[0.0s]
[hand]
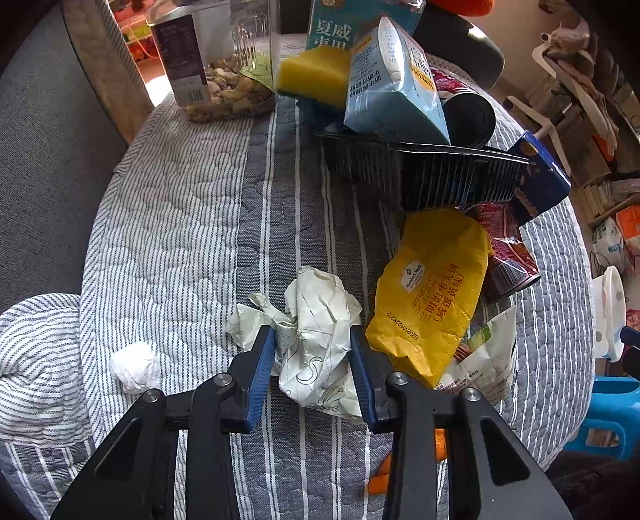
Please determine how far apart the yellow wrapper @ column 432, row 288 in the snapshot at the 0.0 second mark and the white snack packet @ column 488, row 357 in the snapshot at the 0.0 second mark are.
5.3cm.
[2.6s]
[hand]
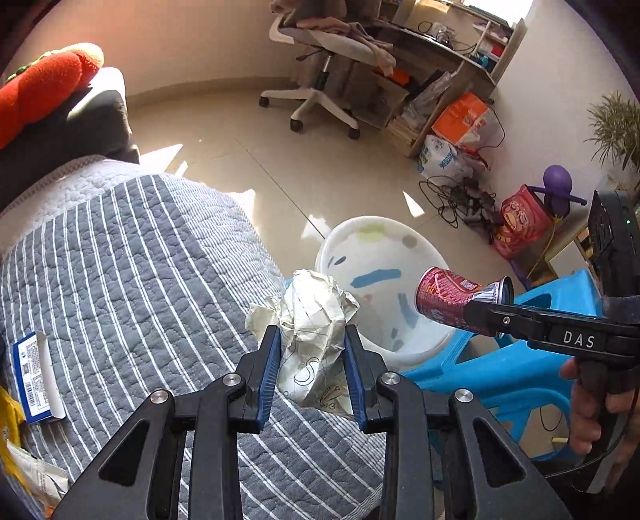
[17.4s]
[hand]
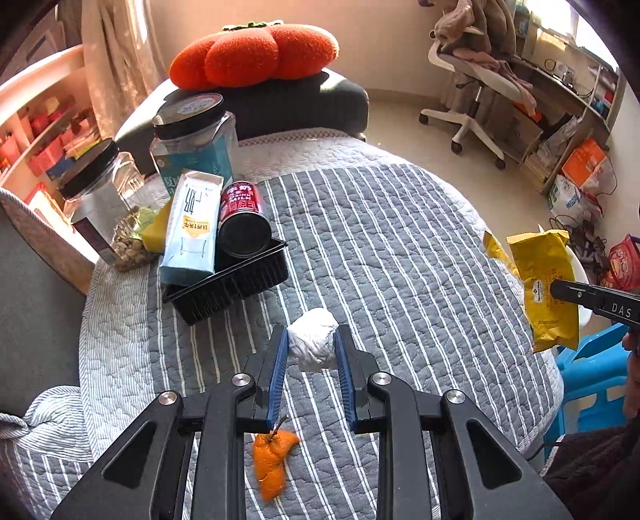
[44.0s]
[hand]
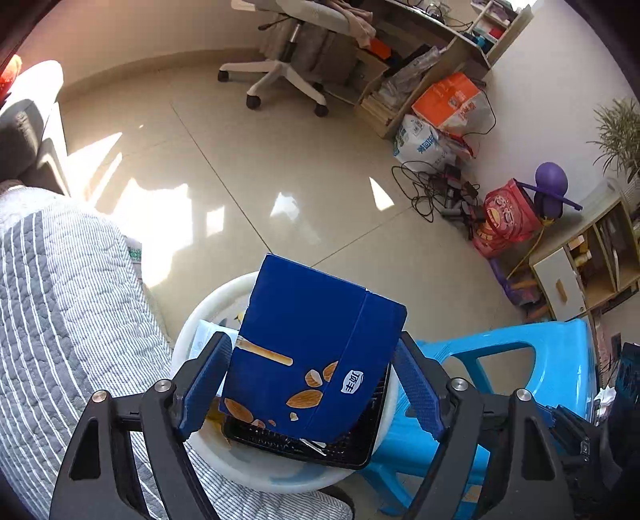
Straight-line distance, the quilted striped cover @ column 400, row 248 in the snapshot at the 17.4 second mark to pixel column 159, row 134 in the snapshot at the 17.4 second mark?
31.3cm.
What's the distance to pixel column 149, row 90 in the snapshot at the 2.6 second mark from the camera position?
81.0cm.
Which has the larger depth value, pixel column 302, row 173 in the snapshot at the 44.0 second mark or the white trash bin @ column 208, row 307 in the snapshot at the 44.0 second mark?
Pixel column 302, row 173 in the snapshot at the 44.0 second mark.
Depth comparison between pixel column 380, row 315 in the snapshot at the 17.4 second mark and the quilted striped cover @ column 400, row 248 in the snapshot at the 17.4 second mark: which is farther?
The quilted striped cover @ column 400, row 248 in the snapshot at the 17.4 second mark.
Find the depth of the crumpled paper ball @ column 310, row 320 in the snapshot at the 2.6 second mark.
11.2cm.
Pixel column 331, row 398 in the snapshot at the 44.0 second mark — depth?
9.9cm.
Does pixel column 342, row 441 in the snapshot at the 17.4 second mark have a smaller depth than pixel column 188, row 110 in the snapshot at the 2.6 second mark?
Yes.
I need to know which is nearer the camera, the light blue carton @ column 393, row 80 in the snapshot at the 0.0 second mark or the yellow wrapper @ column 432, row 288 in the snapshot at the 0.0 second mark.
The light blue carton.
